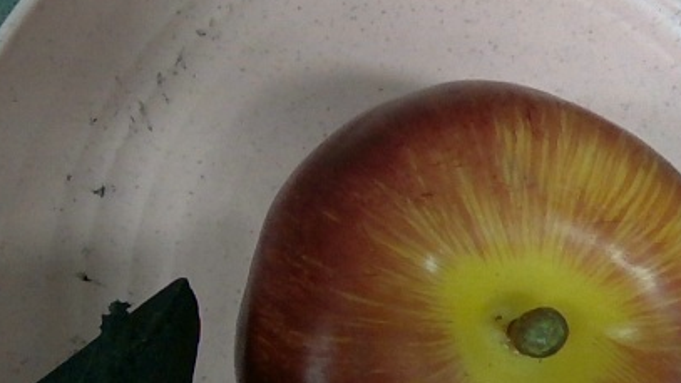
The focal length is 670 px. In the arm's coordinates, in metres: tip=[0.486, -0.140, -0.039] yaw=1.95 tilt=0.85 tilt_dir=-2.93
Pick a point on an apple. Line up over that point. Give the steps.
Apple: pixel (501, 368)
Spot straight below the gripper: (476, 306)
Gap right in the image ~ -0.003 m
Gap up in the image ~ -0.010 m
Image right, in the arm's axes = (cos(yaw), sin(yaw)) = (cos(1.95), sin(1.95)) = (-0.370, 0.929)
Image up, in the arm's axes = (-sin(yaw), cos(yaw)) = (-0.929, -0.370)
Move = gap right * image right + gap up * image up = -0.003 * (-0.370, 0.929) + (-0.010) * (-0.929, -0.370) = (0.010, 0.001) m
New position = tip + move = (0.486, -0.140) + (0.010, 0.001) = (0.496, -0.139) m
Distance to move = sqrt(0.010**2 + 0.001**2) = 0.010 m
Already lined up (within 0.02 m)? 0.010 < 0.02, so yes
